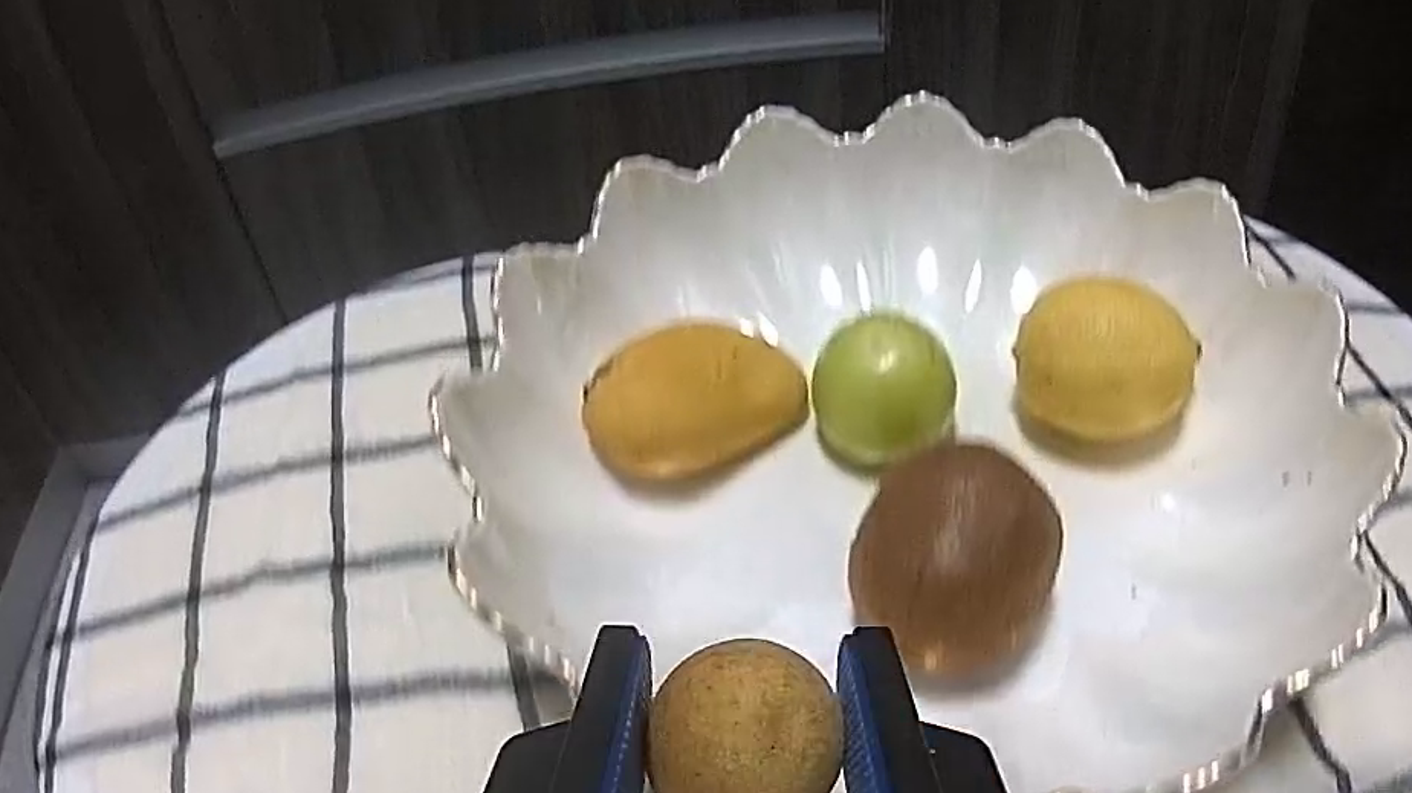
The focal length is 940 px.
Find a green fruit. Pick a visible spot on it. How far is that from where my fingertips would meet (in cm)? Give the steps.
Where the fingertips would meet: at (740, 659), depth ≈ 13.1 cm
Green fruit: at (885, 381), depth ≈ 29.4 cm
Ahead = object depth − fingertip depth = 29.4 − 13.1 = 16.3 cm
Right of the fingertips ≈ 4.5 cm
Down from the fingertips ≈ -4.5 cm
Total distance = √(ahead² + right² + down²) = √(16.3² + 4.5² + (-4.5)²) = 17.5 cm
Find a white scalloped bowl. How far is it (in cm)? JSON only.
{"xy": [1215, 581], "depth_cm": 26.4}
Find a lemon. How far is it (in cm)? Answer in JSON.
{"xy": [1105, 353], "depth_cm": 28.2}
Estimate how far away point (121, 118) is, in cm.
67.6
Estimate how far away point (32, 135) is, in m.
0.662
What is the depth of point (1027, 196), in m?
0.356
